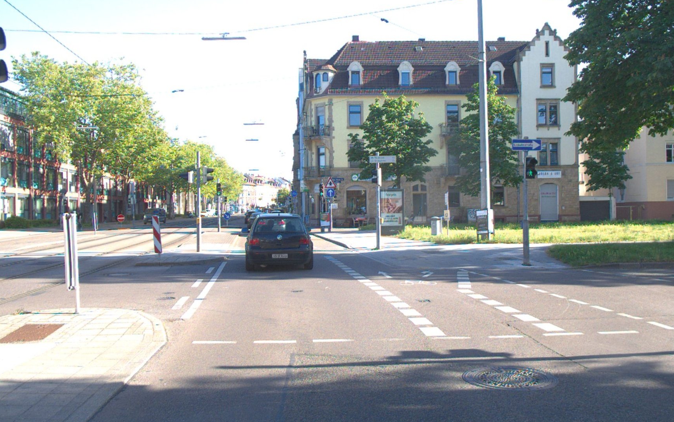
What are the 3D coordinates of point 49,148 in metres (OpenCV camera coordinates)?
(-32.30, -6.63, 71.43)

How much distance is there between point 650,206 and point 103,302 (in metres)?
57.9

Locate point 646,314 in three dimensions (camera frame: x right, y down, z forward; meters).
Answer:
(4.29, 1.37, 8.68)

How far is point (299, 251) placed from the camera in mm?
15060

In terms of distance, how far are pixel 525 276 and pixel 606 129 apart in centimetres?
819

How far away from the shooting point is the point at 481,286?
39.9ft

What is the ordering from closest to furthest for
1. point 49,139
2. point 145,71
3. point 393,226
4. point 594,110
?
point 594,110, point 393,226, point 49,139, point 145,71

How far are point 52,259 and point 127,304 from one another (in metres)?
12.5

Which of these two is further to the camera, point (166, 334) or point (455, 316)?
point (455, 316)

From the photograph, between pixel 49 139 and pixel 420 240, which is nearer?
pixel 420 240

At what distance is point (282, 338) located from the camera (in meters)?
7.59

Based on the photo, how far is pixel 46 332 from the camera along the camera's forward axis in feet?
25.3

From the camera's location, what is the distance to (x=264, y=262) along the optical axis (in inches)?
591

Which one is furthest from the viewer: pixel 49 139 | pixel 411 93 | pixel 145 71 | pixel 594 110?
pixel 145 71

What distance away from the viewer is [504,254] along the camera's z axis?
1971 centimetres

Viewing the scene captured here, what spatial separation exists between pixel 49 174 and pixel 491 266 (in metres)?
65.9

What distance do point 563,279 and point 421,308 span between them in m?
4.73

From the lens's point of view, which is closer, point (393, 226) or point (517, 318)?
point (517, 318)

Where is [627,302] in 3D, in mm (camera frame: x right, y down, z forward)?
(4561, 1366, 9854)

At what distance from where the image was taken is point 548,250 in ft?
65.4

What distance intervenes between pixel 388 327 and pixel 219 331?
2.17 meters

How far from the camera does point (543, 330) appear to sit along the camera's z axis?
7.85 m

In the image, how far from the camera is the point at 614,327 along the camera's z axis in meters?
7.87
